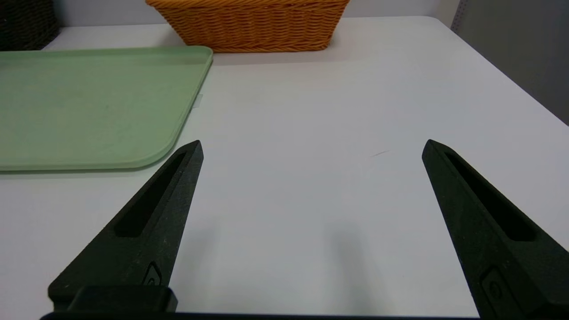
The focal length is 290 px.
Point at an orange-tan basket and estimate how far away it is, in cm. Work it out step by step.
Pixel: (249, 26)
Edges: (171, 26), (336, 26)
Apparent span = 336 - 171 = 165 px
Physical span ≈ 24.0 cm
Depth = focal length × physical span / apparent span = 290 × 24.0 / 165 = 42.2 cm
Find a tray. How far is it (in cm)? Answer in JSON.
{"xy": [88, 102], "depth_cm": 34.9}
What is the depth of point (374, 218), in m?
0.216
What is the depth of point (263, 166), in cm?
26.2
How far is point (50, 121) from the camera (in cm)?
32.2
